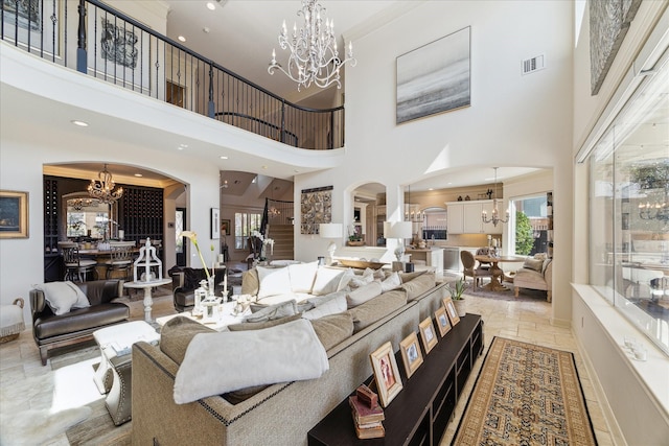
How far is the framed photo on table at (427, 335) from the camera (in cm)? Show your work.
Edges: (424, 319), (432, 349)
Physical span ≈ 24.0 cm
Span in pixels = √((432 - 424)² + (349 - 319)²) = 31 px
Focal length ≈ 270 px
Depth = focal length · physical span / span in pixels = 270 · 24.0 / 31 = 209.0 cm
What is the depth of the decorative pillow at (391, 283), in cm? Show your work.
Edges: (381, 286), (401, 279)
Physical span ≈ 22.0 cm
Span in pixels = √((401 - 381)² + (286 - 279)²) = 21 px
Depth = focal length · physical span / span in pixels = 270 · 22.0 / 21 = 282.9 cm
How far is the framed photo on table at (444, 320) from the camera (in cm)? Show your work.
Edges: (438, 308), (446, 333)
Physical span ≈ 24.3 cm
Span in pixels = √((446 - 438)² + (333 - 308)²) = 26 px
Depth = focal length · physical span / span in pixels = 270 · 24.3 / 26 = 252.3 cm
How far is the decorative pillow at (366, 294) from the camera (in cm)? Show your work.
Edges: (347, 302), (381, 285)
Physical span ≈ 32.0 cm
Span in pixels = √((381 - 347)² + (302 - 285)²) = 38 px
Depth = focal length · physical span / span in pixels = 270 · 32.0 / 38 = 227.4 cm
